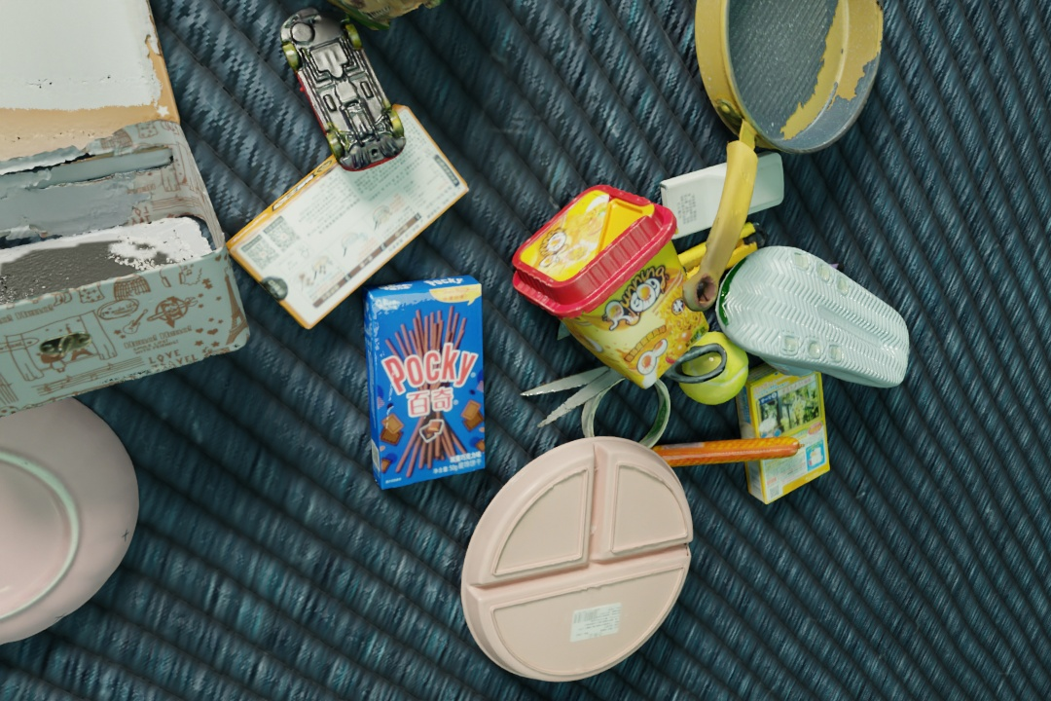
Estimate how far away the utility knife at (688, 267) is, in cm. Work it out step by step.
Edge pixels: (557, 330), (763, 233)
Actual size parallel to the image plane ≈ 19.7 cm
Size in pixels = √((763 − 557)² + (330 − 233)²) = 228 px
Focal length ≈ 890 px
Depth = focal length × actual size ÷ size in pixels = 890 × 19.7 ÷ 228 = 76.9 cm
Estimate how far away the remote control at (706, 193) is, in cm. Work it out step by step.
Edge pixels: (661, 204), (783, 165)
Actual size parallel to the image plane ≈ 11.0 cm
Size in pixels = √((783 − 661)² + (204 − 165)²) = 128 px
Depth = focal length × actual size ÷ size in pixels = 890 × 11.0 ÷ 128 = 76.5 cm
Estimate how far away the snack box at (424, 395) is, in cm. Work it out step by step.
Edge pixels: (419, 280), (433, 479)
Actual size parallel to the image plane ≈ 15.2 cm
Size in pixels = √((433 − 419)² + (479 − 280)²) = 199 px
Depth = focal length × actual size ÷ size in pixels = 890 × 15.2 ÷ 199 = 68.0 cm
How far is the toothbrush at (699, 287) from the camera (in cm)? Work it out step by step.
Edge pixels: (697, 287), (839, 263)
Actual size parallel to the image plane ≈ 13.5 cm
Size in pixels = √((839 − 697)² + (287 − 263)²) = 144 px
Depth = focal length × actual size ÷ size in pixels = 890 × 13.5 ÷ 144 = 83.4 cm
